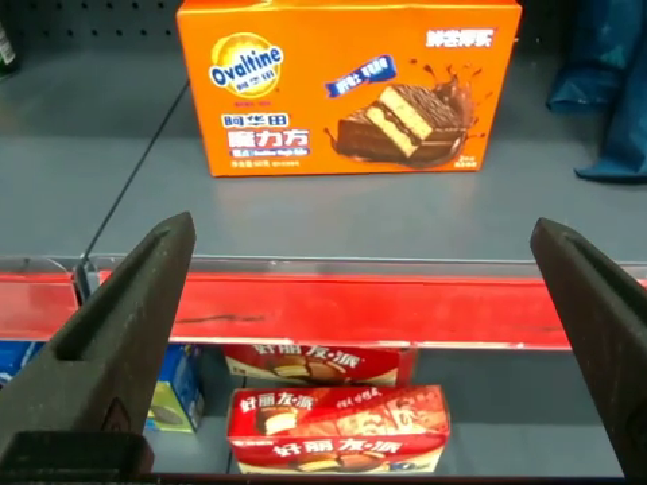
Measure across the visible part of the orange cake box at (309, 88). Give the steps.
Physical size ~ 17.1 cm
Edges: (192, 88), (500, 88)
Size in pixels = 500 - 192 = 308 px
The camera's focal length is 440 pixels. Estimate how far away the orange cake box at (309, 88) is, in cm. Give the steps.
Depth = focal length * physical size / size in pixels = 440 * 17.1 / 308 = 24.4 cm
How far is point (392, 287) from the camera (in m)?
0.223
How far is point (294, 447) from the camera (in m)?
0.473
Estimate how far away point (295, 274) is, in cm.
22.7
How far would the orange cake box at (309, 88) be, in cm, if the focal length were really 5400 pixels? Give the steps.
Depth = focal length * physical size / size in pixels = 5400 * 17.1 / 308 = 299.8 cm
